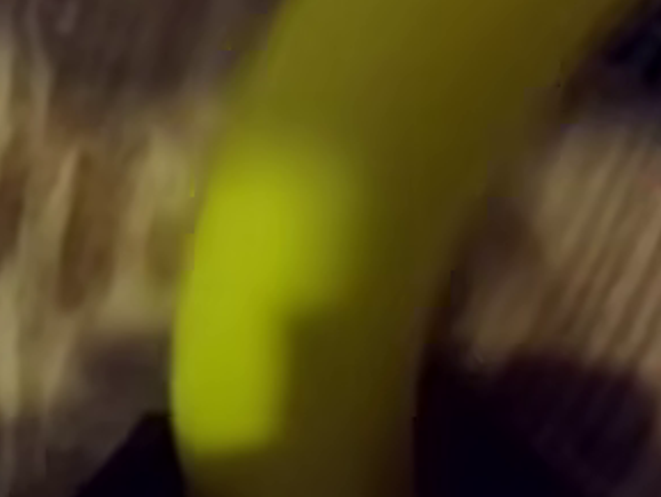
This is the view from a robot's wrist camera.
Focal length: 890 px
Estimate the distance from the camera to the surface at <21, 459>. Roughly 6.6in.
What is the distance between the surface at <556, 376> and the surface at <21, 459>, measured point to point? Roughly 4.1in.
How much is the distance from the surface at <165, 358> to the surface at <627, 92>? Roughly 3.5in.
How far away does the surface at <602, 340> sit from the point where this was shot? Roughly 5.3in.
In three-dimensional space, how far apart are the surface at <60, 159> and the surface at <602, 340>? Roughly 3.7in.
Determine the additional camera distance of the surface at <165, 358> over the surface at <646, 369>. Roughly 0.8in.
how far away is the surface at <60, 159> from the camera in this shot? Roughly 5.8in.
